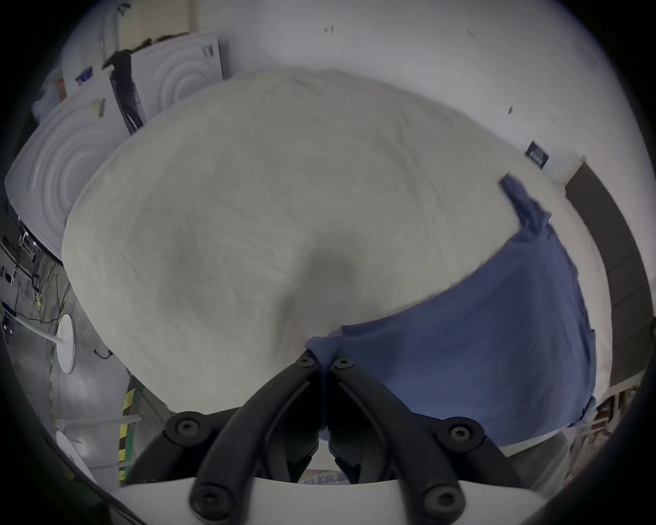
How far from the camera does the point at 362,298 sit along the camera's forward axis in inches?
6.58

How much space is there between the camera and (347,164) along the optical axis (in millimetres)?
242

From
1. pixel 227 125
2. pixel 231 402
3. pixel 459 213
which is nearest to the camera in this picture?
pixel 231 402

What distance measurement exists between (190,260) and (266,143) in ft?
0.69

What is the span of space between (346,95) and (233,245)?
0.54m

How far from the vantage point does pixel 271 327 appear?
0.15m

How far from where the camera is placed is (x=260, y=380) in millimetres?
131

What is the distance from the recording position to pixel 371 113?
348 millimetres

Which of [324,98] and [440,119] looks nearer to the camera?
[324,98]

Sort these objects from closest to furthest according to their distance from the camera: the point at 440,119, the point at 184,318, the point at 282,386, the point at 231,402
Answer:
the point at 282,386 → the point at 231,402 → the point at 184,318 → the point at 440,119

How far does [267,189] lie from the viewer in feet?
0.70

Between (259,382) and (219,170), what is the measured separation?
0.863 ft

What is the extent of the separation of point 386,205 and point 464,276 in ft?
0.41

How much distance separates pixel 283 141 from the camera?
26.0cm

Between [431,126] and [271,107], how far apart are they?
1.306 feet

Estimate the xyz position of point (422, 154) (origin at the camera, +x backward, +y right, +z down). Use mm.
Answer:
(-284, 166, -194)

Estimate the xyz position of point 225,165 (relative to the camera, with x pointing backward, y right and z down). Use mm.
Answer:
(-231, -147, -140)

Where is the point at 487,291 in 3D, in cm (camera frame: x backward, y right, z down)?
(-17.5, 18.4, 3.3)

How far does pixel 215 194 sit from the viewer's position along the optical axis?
20.6 centimetres

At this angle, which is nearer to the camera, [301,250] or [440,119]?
[301,250]

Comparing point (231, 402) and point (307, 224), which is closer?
point (231, 402)

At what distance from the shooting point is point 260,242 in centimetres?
18.2
